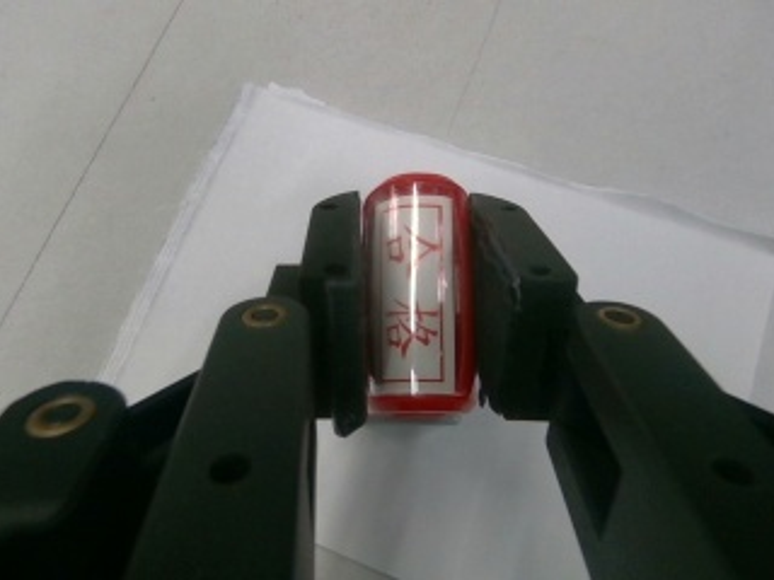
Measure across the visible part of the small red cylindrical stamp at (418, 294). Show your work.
Physical size ≈ 4.8 cm
Edges: (414, 174), (423, 413)
Apparent size = √((423 - 414)² + (413 - 174)²) = 239 px
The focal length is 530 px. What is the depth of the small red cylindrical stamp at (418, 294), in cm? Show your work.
Depth = focal length × physical size / apparent size = 530 × 4.8 / 239 = 10.6 cm
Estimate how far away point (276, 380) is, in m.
0.066
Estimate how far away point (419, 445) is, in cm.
12.7
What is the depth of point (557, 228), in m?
0.139
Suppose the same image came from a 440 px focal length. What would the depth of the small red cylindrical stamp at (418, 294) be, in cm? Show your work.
Depth = focal length × physical size / apparent size = 440 × 4.8 / 239 = 8.8 cm
